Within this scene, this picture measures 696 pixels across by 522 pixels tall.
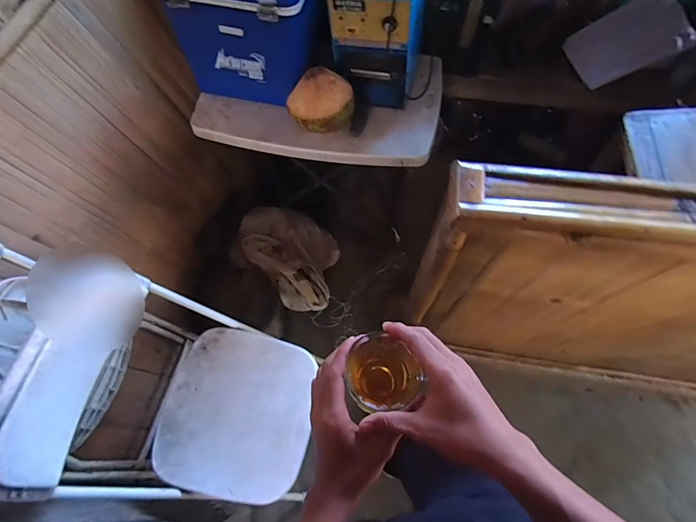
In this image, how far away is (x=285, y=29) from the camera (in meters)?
0.945

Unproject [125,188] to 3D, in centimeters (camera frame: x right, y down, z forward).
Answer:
(-65.6, -21.5, 109.6)

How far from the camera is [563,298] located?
81.2 centimetres

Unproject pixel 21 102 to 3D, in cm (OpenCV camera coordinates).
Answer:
(-74.9, -36.4, 85.1)

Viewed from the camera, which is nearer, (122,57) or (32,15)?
(32,15)

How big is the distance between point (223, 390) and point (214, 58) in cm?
92.4

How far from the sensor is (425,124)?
1.130m

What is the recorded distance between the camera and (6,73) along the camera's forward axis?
81.8 centimetres

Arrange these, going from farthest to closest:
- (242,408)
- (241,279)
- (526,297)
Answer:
1. (241,279)
2. (242,408)
3. (526,297)

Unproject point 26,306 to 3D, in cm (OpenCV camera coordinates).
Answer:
(-71.9, 10.1, 82.9)

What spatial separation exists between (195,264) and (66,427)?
2.269 feet

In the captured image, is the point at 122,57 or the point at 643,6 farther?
the point at 643,6

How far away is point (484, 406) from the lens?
33.7cm

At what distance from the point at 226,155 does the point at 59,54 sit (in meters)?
0.619

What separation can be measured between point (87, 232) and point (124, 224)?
0.362 ft

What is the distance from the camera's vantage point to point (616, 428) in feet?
4.191

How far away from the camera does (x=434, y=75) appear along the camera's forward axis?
1.174 metres

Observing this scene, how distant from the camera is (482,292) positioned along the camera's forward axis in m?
0.801

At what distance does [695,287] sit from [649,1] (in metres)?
1.166

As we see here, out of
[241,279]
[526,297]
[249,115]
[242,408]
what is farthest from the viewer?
[241,279]

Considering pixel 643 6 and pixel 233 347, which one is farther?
pixel 643 6

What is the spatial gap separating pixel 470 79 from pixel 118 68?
3.682 feet

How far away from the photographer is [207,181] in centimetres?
141.0
